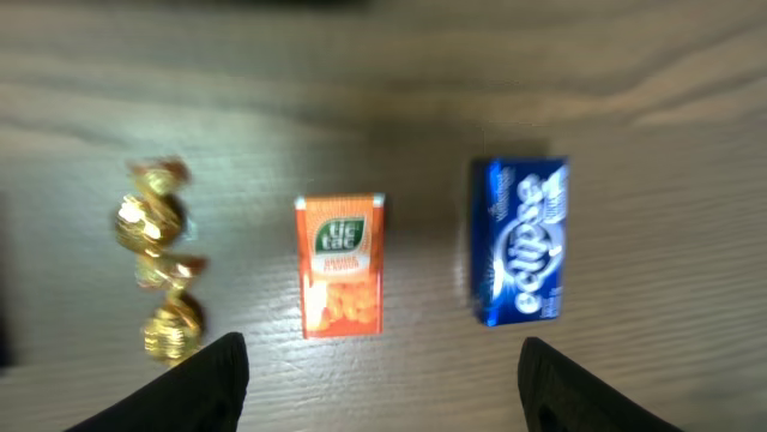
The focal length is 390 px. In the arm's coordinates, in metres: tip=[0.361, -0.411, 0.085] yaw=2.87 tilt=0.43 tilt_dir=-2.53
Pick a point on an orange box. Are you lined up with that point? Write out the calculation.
Orange box: pixel (339, 267)
Spot straight below the gripper: (339, 277)
Offset right in the picture ≈ 0.001 m
Offset up in the picture ≈ 0.005 m
Picture right, in the arm's axes = (cos(yaw), sin(yaw)) = (cos(2.87), sin(2.87)) = (-0.963, 0.268)
Picture up, in the arm's axes = (-sin(yaw), cos(yaw)) = (-0.268, -0.963)
Move = offset right × picture right + offset up × picture up = 0.001 × (-0.963, 0.268) + 0.005 × (-0.268, -0.963) = (-0.002, -0.005) m
Goal = tip + move = (0.361, -0.411) + (-0.002, -0.005) = (0.359, -0.416) m
Length of the move = √((-0.002)² + (-0.005)²) = 0.005 m
Lined up (within 0.02 m)? 0.005 < 0.02, so yes
